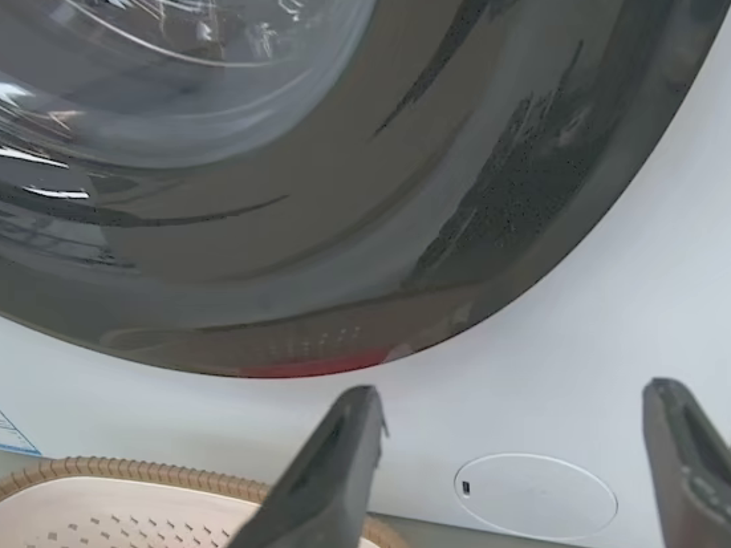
The depth of point column 174, row 522 is 44.3 centimetres.
distance from point column 634, row 240 to point column 64, row 145 is roughly 24.6 centimetres
A straight line from point column 174, row 522 to point column 139, row 215 would be 23.3 centimetres long.
Comparing how far point column 139, row 215 and point column 634, row 240 are from the camera, the farther is point column 139, row 215.
As the crow flies, point column 96, row 210 to point column 725, row 374 is 29.3 centimetres.
The distance between the lens and point column 64, row 145 is 31.2 centimetres.
Point column 725, row 374 sits 27.8 centimetres from the camera.
Point column 159, row 442 and point column 96, row 210 differ in depth, and the closer of them is point column 96, row 210.
